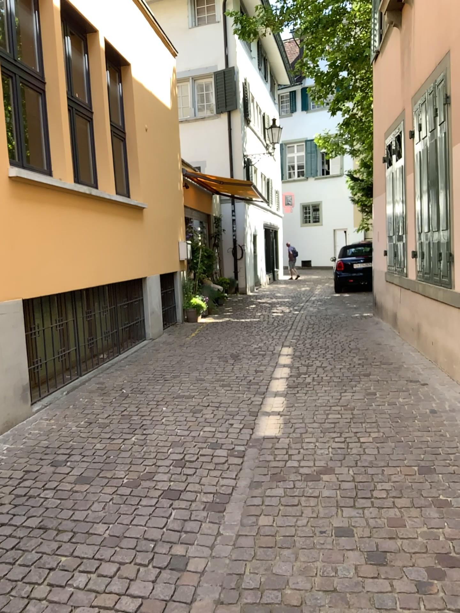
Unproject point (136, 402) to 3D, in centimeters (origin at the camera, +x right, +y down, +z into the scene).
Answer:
(-85, 88, 465)

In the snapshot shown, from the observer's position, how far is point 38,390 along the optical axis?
15.9 feet

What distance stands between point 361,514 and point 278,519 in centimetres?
43

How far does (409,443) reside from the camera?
349cm

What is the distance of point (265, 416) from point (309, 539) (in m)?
1.78

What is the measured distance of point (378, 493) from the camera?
2850 mm

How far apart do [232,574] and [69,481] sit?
4.47 feet

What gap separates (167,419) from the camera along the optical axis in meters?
4.23

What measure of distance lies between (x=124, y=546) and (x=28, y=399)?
2297mm

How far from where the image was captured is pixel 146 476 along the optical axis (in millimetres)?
3219

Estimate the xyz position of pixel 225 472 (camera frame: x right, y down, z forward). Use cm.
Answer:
(-4, 106, 327)

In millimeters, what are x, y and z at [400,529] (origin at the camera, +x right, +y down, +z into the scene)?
(822, 1091, 2496)

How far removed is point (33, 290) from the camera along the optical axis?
449 cm

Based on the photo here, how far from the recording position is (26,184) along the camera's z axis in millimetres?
4410

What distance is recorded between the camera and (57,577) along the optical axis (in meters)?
2.27

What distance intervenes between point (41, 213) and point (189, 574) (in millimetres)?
3395

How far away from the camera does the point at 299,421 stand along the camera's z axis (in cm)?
409
